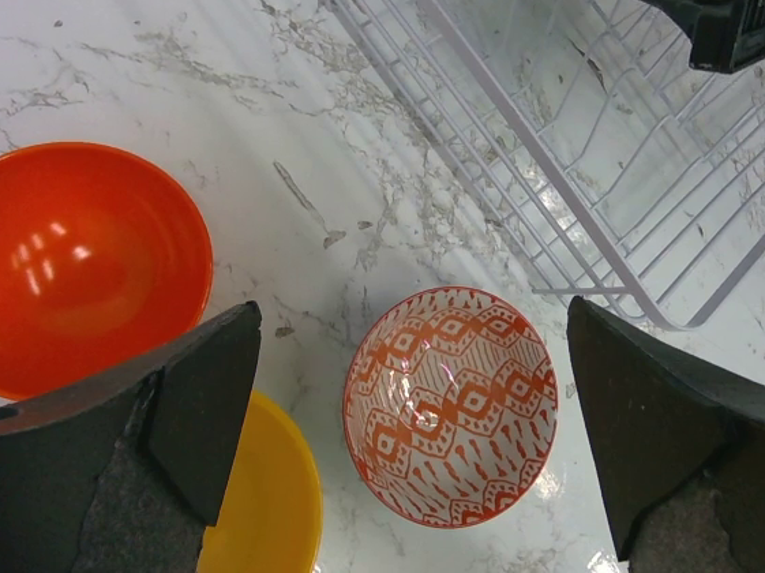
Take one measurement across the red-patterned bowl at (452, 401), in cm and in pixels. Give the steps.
True size ≈ 11.7 cm
Edge pixels: (450, 287), (450, 527)
Apparent size = 527 − 287 = 240 px
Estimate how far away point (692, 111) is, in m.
0.433
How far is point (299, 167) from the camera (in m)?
0.323
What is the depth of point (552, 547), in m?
0.330
